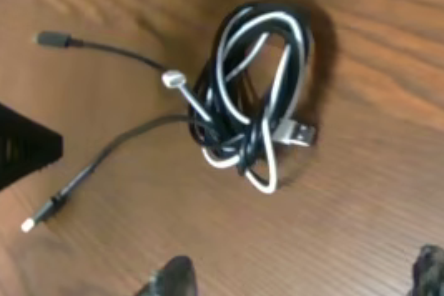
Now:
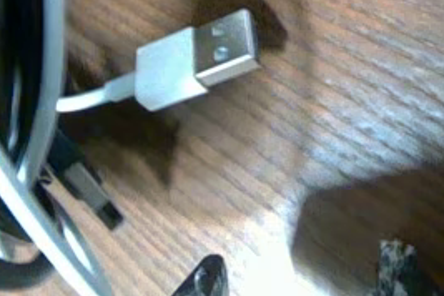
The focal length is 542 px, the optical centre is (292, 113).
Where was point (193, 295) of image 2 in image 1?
on the gripper
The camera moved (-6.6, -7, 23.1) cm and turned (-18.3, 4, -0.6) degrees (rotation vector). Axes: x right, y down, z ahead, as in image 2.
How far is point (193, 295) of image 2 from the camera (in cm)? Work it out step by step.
Same point in image 1: it moves with the camera, so can't triangulate
Depth: about 8.5 cm
